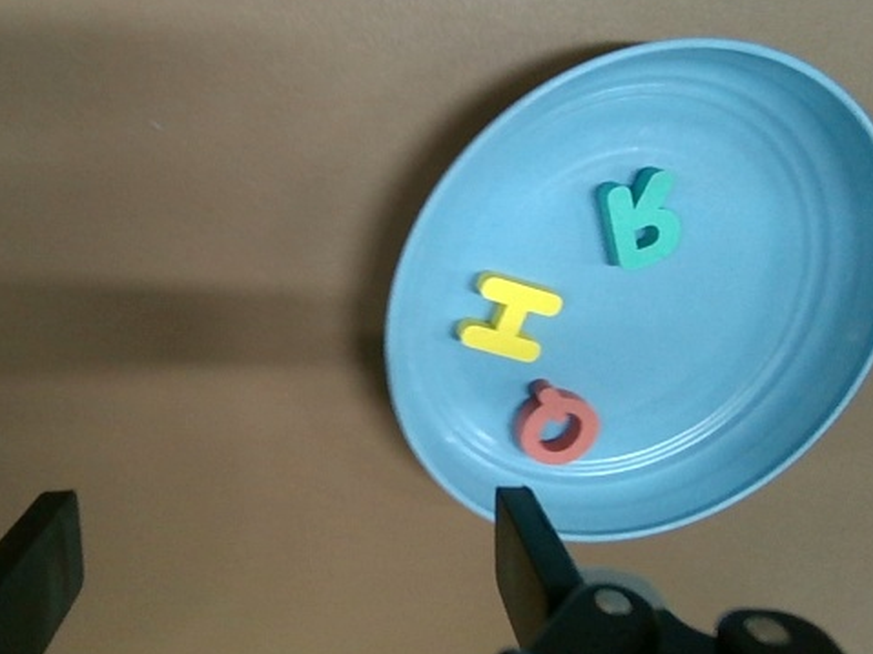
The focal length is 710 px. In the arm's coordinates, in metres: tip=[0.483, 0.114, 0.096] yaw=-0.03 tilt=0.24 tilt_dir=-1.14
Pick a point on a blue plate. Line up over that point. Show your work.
Blue plate: pixel (715, 356)
Going straight down, the gripper lands at: (273, 317)
Offset right in the picture: about 0.178 m
Offset up in the picture: about -0.029 m
Picture right, in the arm's axes = (cos(yaw), sin(yaw)) = (cos(-0.03), sin(-0.03)) = (1.000, -0.030)
Picture up, in the arm's axes = (-sin(yaw), cos(yaw)) = (0.030, 1.000)
Move = offset right * picture right + offset up * picture up = 0.178 * (1.000, -0.030) + (-0.029) * (0.030, 1.000) = (0.177, -0.034) m
Goal = tip + move = (0.483, 0.114) + (0.177, -0.034) = (0.660, 0.080) m
Distance to move = sqrt(0.177^2 + (-0.034)^2) = 0.180 m
Already lined up (within 0.02 m)? 0.180 >= 0.02, so no
